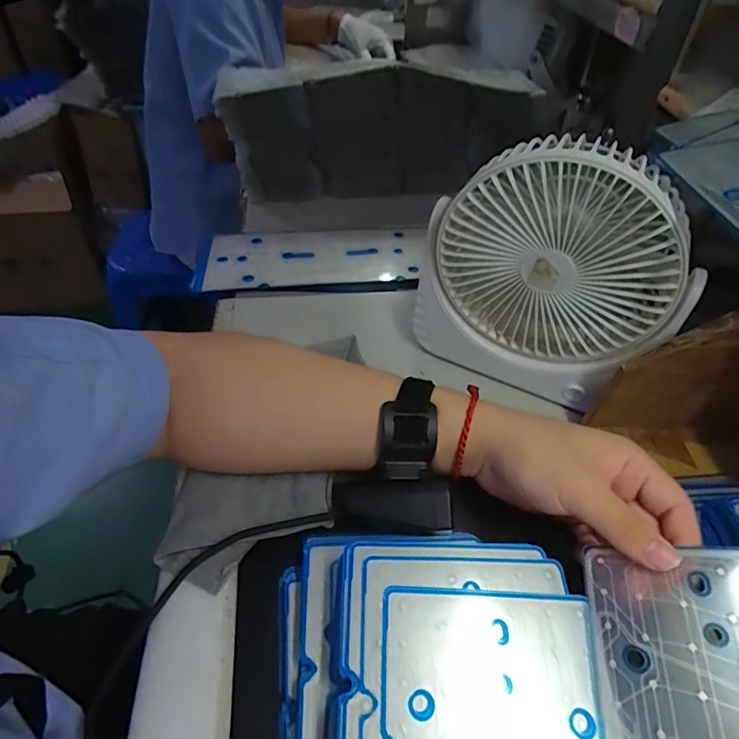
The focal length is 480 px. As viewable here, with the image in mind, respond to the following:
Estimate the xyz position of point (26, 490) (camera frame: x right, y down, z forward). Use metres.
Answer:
(-0.169, 0.060, 0.237)

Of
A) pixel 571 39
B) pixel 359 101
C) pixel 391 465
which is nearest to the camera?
pixel 391 465

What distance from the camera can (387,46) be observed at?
1.08 m

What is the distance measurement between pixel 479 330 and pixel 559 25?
0.61 meters

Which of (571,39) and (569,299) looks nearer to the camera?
(569,299)

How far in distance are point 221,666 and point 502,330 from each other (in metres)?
0.31

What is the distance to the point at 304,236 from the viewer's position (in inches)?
23.17

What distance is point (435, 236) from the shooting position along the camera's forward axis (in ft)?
1.23

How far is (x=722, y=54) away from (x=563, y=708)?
0.52 m

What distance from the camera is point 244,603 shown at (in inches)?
11.79

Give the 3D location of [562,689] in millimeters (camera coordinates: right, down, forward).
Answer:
(92, 152, 228)

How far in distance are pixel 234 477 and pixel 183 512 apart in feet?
0.13

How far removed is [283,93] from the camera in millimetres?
561

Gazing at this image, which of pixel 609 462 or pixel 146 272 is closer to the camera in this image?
pixel 609 462

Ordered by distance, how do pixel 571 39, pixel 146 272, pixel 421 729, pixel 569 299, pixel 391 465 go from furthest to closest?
1. pixel 146 272
2. pixel 571 39
3. pixel 569 299
4. pixel 391 465
5. pixel 421 729

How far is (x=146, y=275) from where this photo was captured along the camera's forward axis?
1.10m

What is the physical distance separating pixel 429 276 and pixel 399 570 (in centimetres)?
23.7

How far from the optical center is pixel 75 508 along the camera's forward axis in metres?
0.57

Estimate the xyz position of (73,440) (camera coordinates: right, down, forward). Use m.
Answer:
(-0.153, 0.037, 0.249)

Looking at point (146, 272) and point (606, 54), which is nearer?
point (606, 54)

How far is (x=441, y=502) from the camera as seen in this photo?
31.0 centimetres

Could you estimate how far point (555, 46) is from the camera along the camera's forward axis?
75.4cm

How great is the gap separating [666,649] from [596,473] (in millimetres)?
87
